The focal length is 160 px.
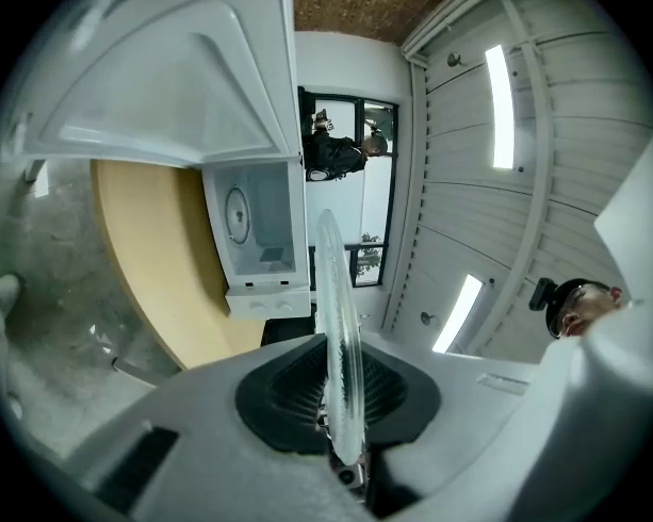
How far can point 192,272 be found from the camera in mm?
291

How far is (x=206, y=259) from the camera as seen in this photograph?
1.132 ft

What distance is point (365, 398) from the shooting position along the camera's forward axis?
8.2 centimetres

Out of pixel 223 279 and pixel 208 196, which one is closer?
pixel 208 196

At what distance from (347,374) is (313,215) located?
2680mm

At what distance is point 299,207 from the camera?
35.5cm

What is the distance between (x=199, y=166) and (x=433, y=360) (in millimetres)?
456

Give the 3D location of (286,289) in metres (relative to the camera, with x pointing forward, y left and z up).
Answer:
(0.433, 0.112, -0.079)

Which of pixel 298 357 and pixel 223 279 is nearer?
pixel 298 357

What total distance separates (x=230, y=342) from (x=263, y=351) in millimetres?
467

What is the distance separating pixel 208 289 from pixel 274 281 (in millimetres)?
175

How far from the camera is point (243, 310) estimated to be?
427 millimetres

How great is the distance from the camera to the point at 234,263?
16.37 inches

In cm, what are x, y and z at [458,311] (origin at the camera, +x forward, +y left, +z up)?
(147.5, -148.5, -57.6)

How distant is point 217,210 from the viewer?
334 millimetres

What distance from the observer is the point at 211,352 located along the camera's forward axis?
1.046 feet

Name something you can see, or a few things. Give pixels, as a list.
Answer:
- plate (332, 306)
